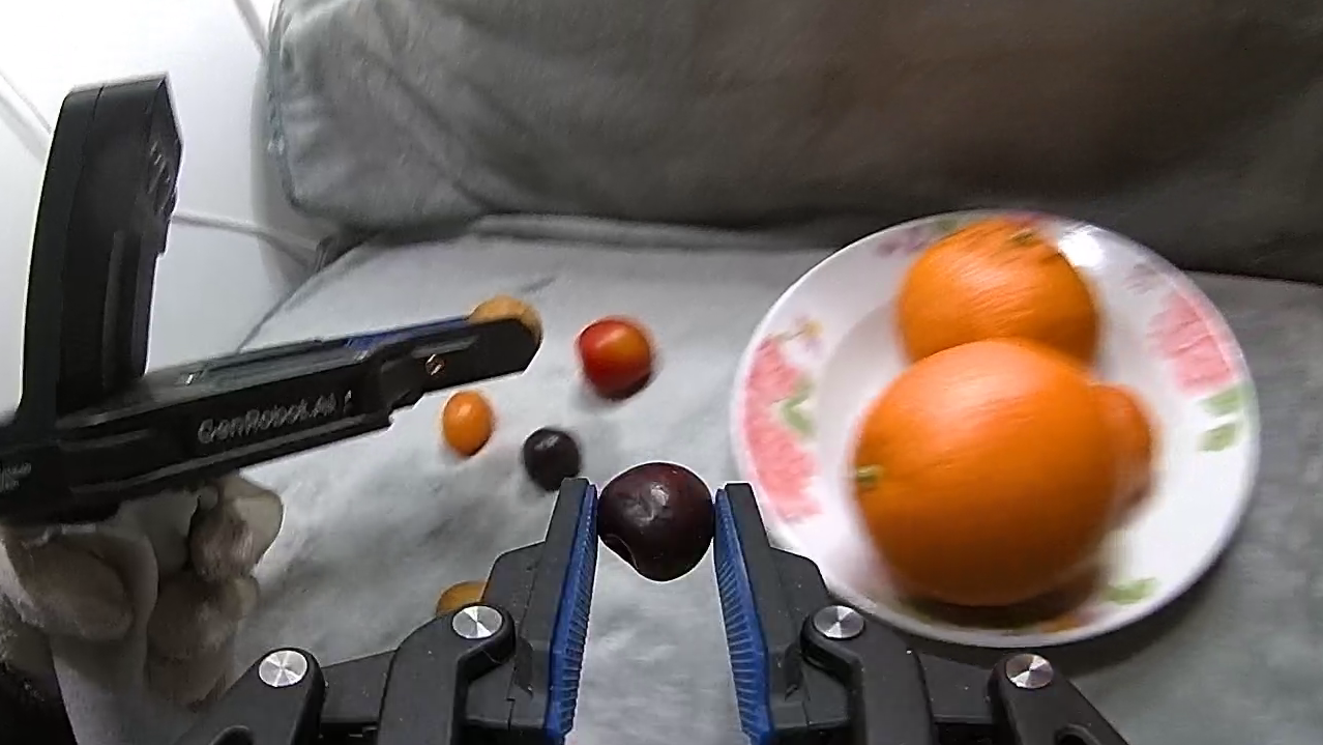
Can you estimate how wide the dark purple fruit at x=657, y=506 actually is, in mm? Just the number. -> 23
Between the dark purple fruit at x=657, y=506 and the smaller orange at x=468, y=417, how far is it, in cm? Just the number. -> 17.2
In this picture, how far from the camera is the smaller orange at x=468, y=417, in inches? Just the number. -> 10.7
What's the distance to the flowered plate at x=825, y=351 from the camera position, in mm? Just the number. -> 230
